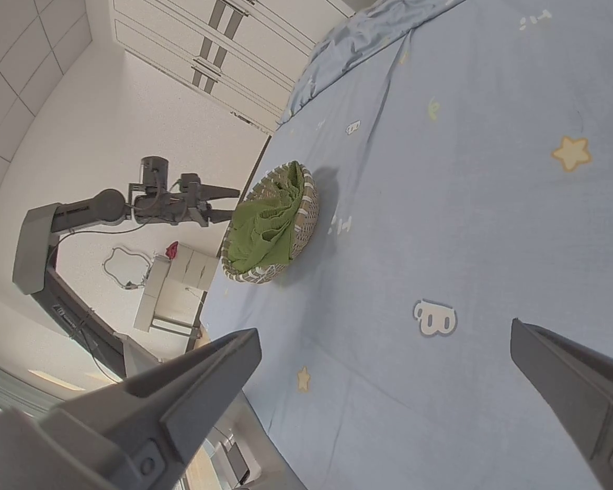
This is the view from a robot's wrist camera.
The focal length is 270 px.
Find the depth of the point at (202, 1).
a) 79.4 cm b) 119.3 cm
b) 119.3 cm
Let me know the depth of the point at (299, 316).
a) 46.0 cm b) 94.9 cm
a) 46.0 cm
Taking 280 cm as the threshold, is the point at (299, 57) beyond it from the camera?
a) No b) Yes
a) No
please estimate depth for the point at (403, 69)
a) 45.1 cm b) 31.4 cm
a) 45.1 cm
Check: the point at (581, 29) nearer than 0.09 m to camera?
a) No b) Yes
a) No
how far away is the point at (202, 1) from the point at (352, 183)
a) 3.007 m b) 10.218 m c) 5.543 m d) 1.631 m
d) 1.631 m
